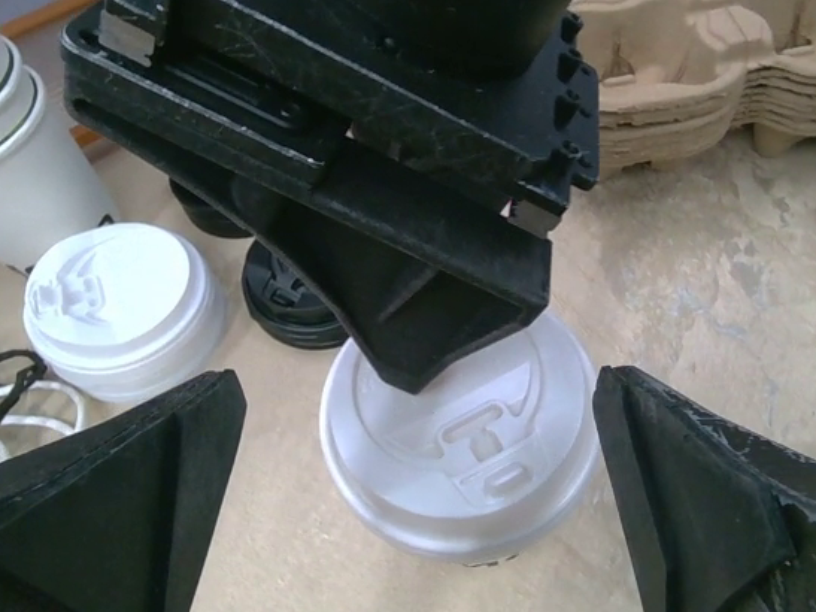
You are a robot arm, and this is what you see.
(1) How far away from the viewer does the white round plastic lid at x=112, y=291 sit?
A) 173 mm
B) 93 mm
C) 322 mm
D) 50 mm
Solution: C
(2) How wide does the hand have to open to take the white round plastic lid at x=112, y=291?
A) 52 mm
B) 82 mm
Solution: B
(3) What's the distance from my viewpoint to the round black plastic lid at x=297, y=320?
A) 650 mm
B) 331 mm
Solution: B
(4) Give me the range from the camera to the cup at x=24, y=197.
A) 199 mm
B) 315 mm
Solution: B
